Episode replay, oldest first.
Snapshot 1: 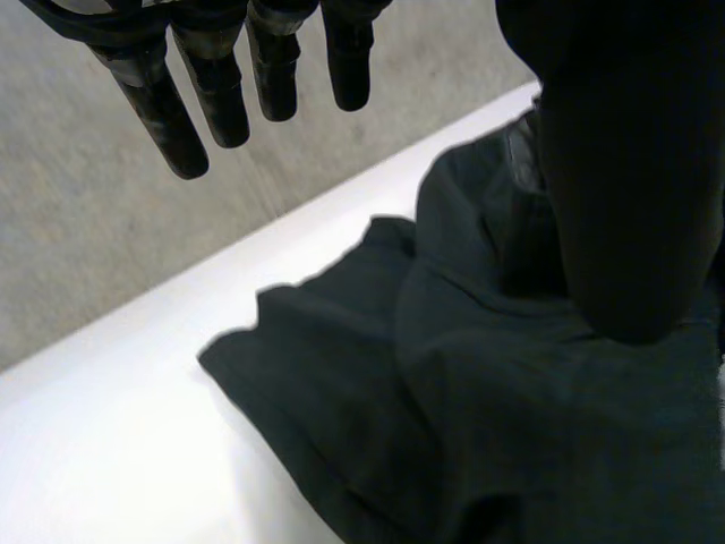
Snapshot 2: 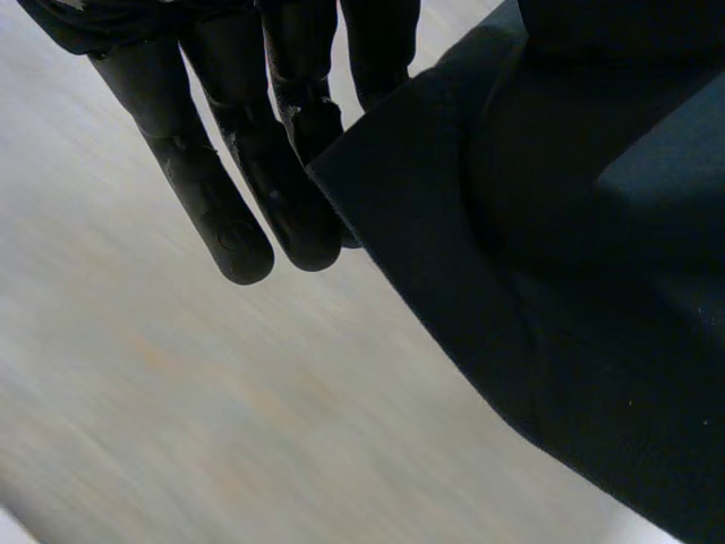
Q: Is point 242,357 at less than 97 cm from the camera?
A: Yes
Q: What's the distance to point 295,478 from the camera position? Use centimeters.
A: Estimated at 52 cm.
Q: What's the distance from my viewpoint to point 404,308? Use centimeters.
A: It's roughly 57 cm from the lens.
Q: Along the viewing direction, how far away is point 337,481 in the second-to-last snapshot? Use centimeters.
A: It's 25 cm away.
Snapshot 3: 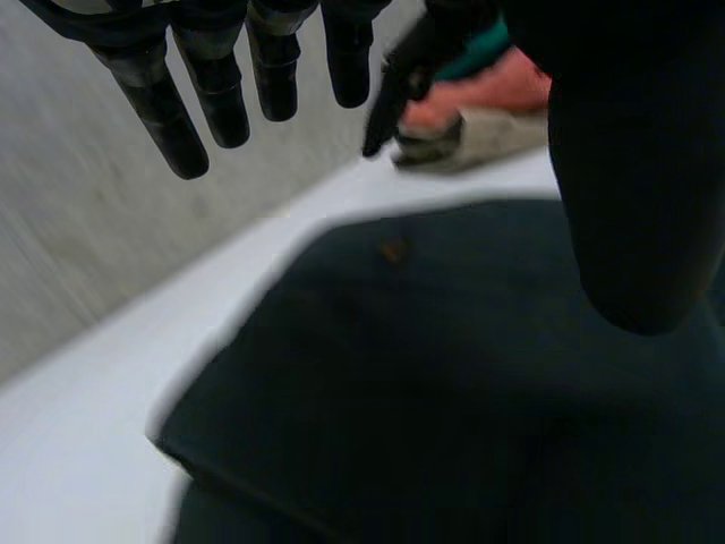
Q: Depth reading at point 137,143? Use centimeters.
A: Somewhere near 61 cm.
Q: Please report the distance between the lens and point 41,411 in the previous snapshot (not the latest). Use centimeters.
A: It's roughly 51 cm from the lens.
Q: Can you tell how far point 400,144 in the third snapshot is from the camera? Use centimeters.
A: About 60 cm from the camera.
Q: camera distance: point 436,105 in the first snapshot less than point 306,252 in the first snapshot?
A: No
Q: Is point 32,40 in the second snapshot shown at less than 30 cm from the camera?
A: No
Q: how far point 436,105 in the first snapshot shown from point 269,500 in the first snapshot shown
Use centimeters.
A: I get 81 cm.
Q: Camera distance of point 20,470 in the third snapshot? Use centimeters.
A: Around 33 cm.
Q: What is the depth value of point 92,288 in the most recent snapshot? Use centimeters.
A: Around 59 cm.
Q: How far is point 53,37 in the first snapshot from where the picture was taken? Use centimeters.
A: Close to 58 cm.
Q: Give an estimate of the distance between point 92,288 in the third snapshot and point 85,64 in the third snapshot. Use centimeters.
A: Best guess: 29 cm.
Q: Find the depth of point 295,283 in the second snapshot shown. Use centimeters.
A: About 57 cm.
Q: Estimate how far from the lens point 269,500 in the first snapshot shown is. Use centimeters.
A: I'd estimate 25 cm.
